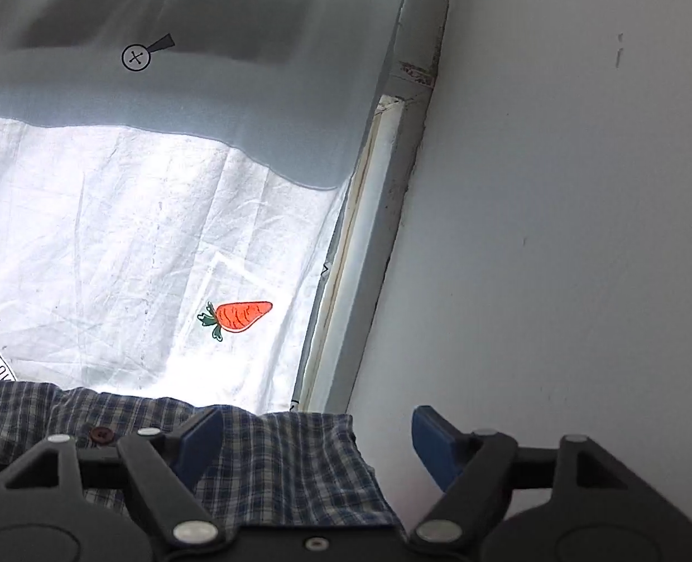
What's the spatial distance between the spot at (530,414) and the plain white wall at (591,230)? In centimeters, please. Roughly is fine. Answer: Roughly 10 cm.
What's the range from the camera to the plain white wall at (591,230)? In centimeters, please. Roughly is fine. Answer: Its depth is about 18 cm.
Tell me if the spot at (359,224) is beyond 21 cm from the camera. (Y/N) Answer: Y.
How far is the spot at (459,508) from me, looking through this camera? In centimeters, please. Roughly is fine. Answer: Estimated at 6 cm.
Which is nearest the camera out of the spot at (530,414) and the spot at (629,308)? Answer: I'd say the spot at (629,308).
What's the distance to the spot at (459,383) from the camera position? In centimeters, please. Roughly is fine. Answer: Its depth is about 28 cm.
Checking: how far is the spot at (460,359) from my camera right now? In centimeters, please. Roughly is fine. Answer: About 28 cm.
